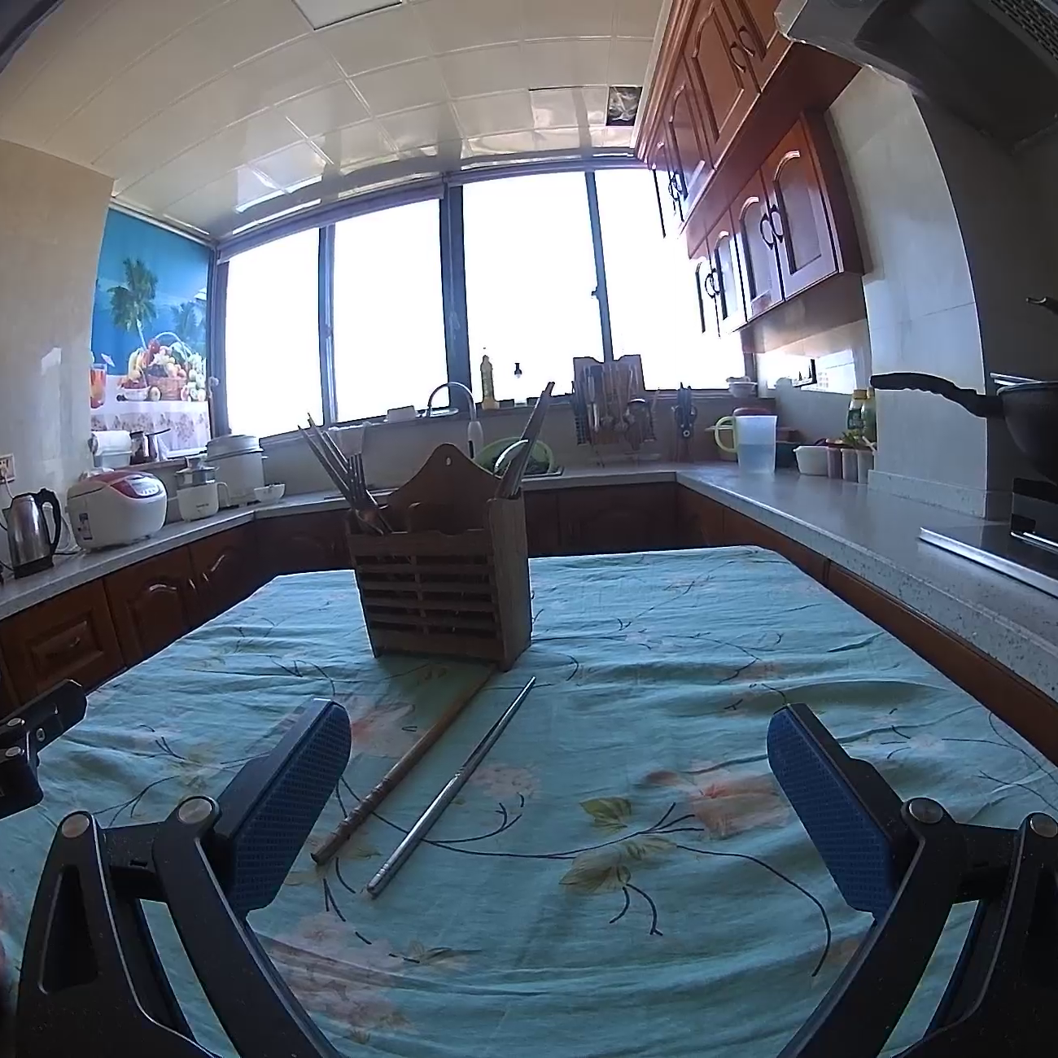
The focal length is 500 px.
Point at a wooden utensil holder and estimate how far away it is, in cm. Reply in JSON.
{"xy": [443, 585], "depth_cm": 40.0}
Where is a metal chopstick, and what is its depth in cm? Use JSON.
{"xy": [452, 788], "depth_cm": 25.1}
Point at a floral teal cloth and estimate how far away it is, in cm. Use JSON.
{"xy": [624, 887], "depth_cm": 17.8}
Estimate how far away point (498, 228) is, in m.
1.93
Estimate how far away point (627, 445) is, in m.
1.80
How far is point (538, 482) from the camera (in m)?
1.46
